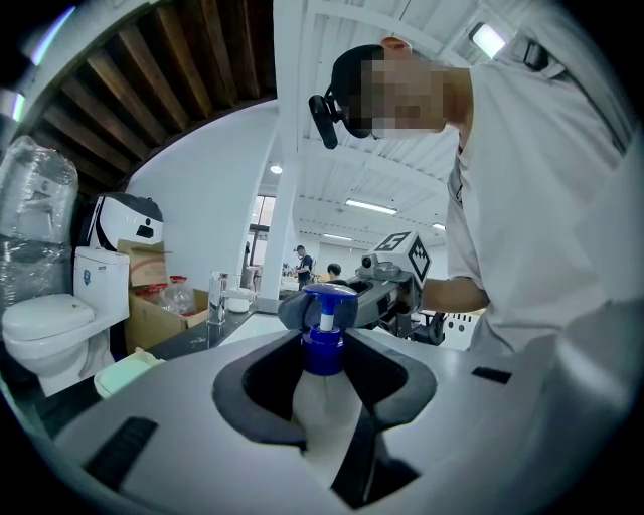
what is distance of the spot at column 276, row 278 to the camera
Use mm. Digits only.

1923

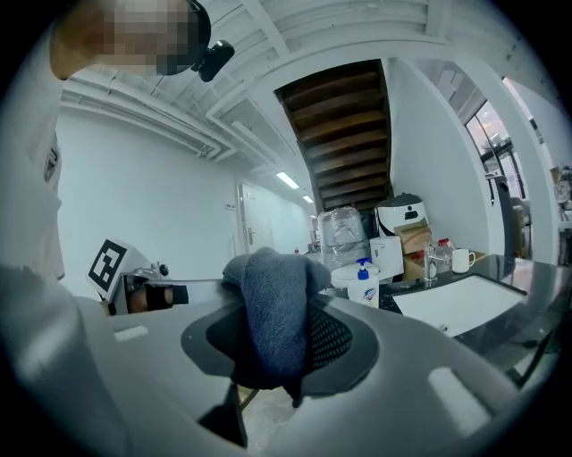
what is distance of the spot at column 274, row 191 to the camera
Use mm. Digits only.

3696

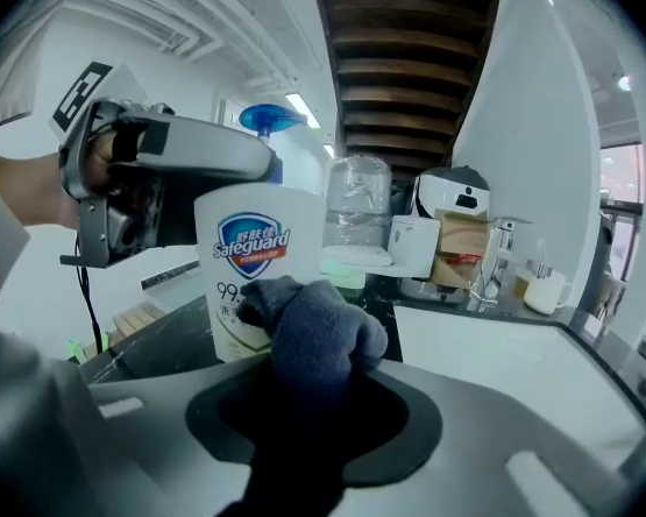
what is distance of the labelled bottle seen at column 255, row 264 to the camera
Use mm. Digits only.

98

